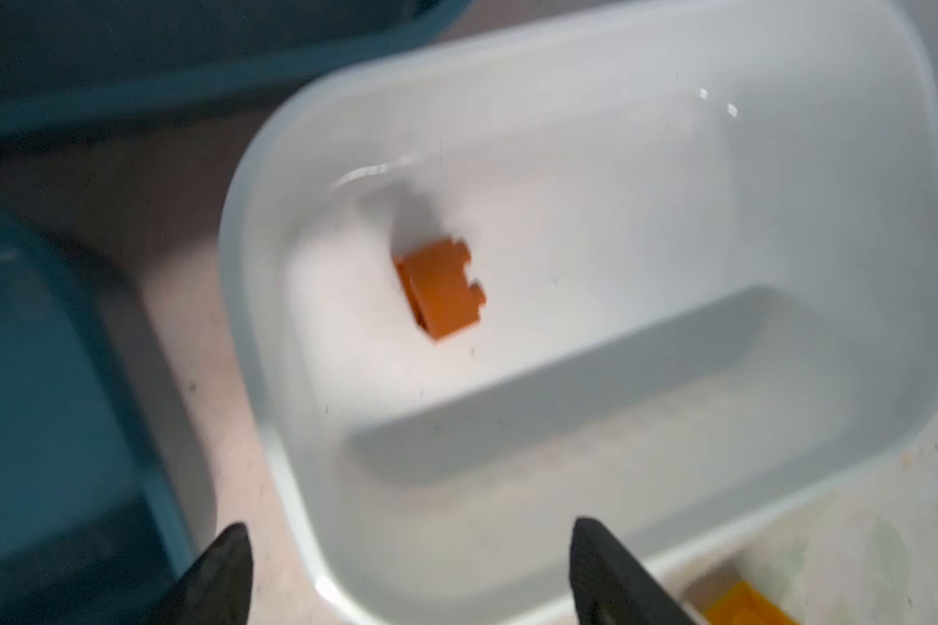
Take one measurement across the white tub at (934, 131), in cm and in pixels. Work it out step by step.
True size ~ 16.7 cm
Edges: (540, 24), (668, 567)
Apparent size = sqrt((668 - 540)**2 + (567 - 24)**2) = 558 px
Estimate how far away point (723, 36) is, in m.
0.15
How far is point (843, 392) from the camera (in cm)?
17.8
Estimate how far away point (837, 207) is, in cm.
18.1
